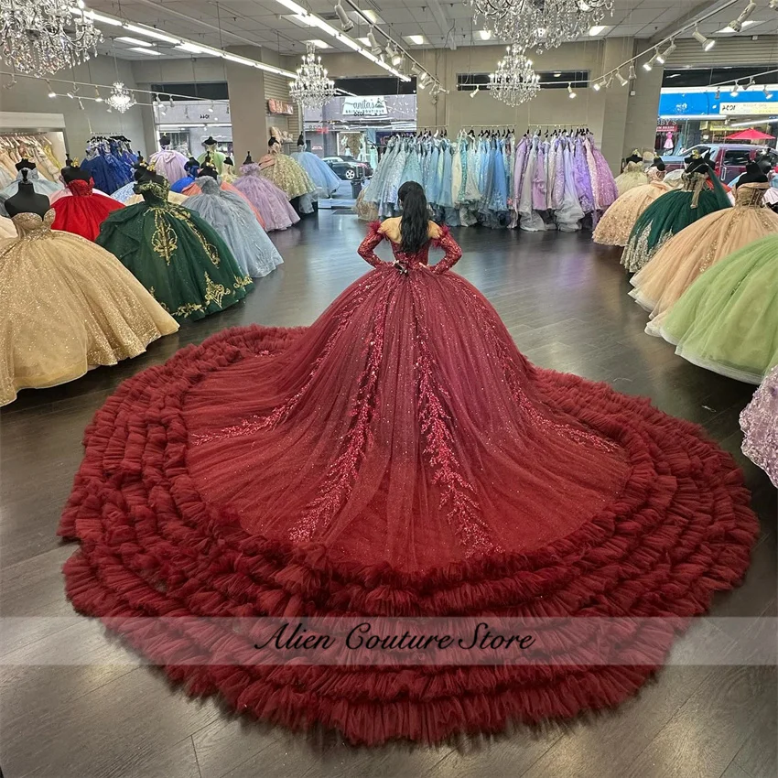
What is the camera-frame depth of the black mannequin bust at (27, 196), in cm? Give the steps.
Opposite edges: (26, 168), (26, 215)
Physical size across the line of sight ≈ 29.1 cm
Apparent size = 215 − 168 = 47 px
Focal length ≈ 570 px
Depth = focal length × physical size ÷ apparent size = 570 × 29.1 ÷ 47 = 352.9 cm
